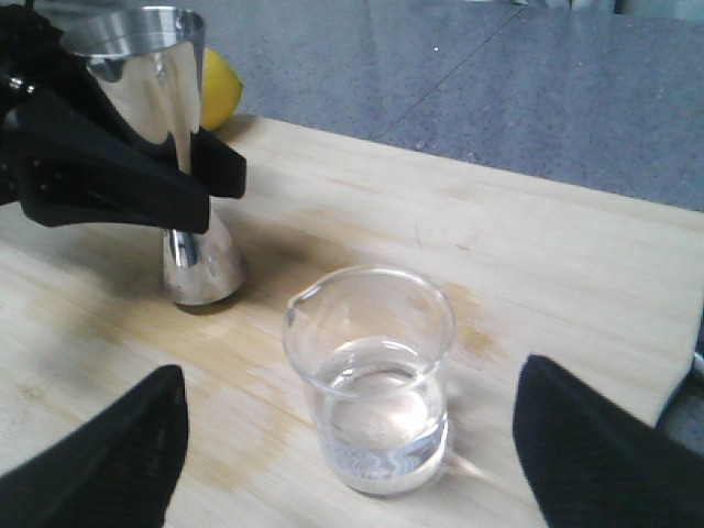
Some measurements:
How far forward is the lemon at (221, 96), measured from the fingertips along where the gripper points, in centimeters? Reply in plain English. 27.4 cm more.
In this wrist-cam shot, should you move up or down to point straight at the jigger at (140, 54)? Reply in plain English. It's up.
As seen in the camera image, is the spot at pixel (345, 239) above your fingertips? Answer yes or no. Yes.
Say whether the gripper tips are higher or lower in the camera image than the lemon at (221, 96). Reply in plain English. In the camera image, the gripper tips appear lower than the lemon at (221, 96).
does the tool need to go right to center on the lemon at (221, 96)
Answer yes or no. no
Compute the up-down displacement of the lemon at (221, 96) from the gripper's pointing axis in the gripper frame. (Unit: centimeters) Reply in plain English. 4.2 cm up in the tool frame.
